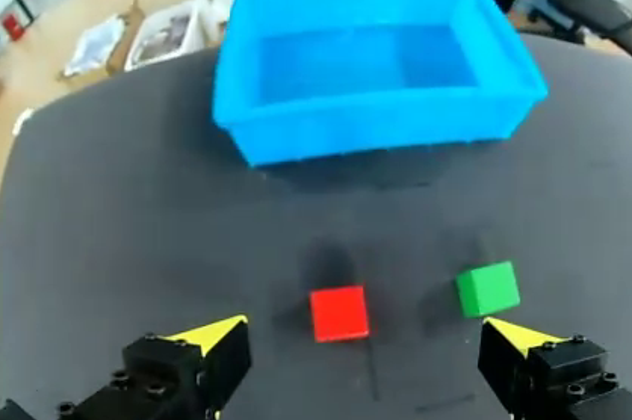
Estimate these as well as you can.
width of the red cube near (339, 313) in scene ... 0.033 m
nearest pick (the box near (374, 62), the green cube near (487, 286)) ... The green cube
